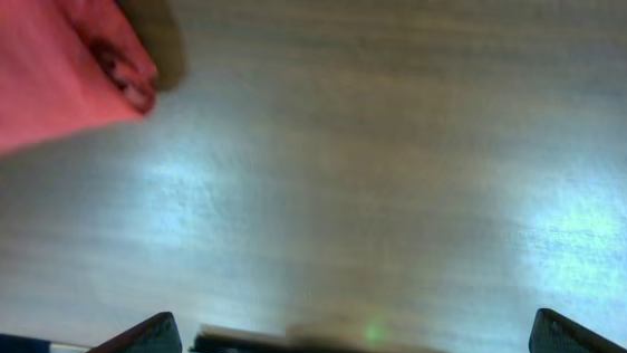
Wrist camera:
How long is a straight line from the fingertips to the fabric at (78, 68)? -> 21.6 cm
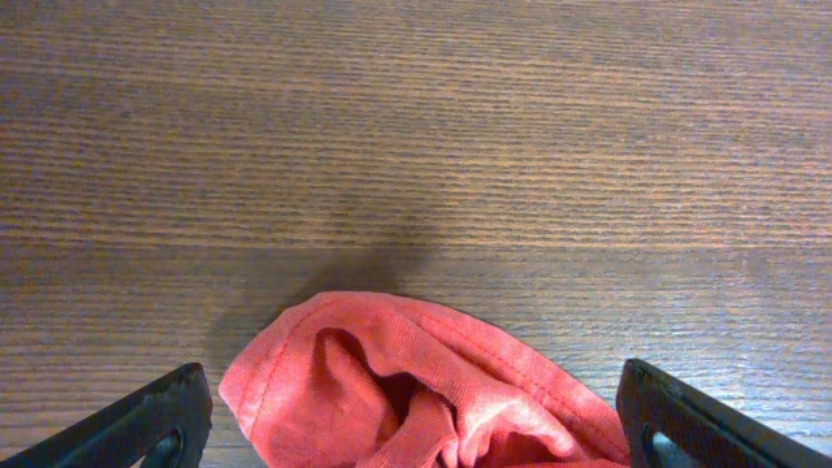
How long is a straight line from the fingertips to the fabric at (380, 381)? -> 3.8 cm
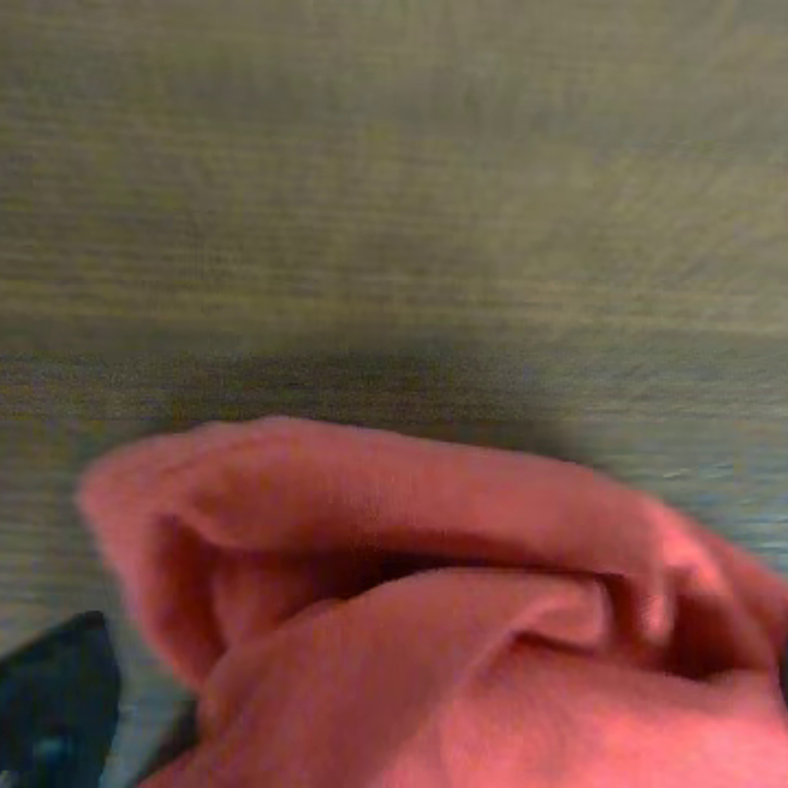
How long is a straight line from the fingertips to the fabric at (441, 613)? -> 2.1 cm
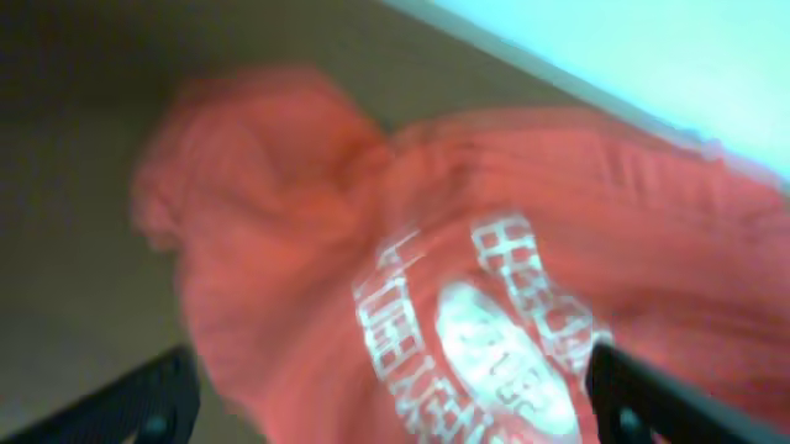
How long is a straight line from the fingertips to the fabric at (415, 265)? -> 21.0 cm
